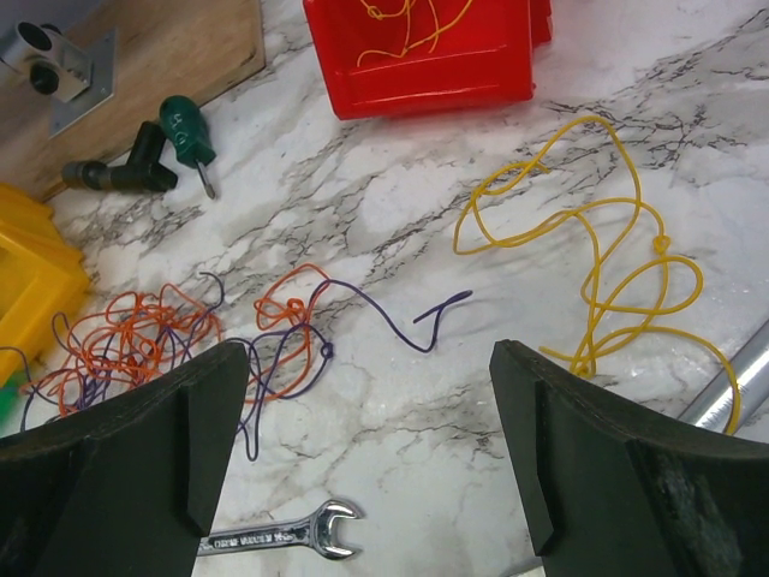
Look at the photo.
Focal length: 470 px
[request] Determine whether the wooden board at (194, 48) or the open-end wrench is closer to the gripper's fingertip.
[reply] open-end wrench
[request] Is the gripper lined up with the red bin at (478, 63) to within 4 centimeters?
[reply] No
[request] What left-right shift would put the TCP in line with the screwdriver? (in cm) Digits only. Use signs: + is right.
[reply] -15.2
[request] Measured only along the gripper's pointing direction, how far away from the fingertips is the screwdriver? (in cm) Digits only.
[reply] 25.6
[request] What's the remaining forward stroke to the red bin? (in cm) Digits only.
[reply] 16.1
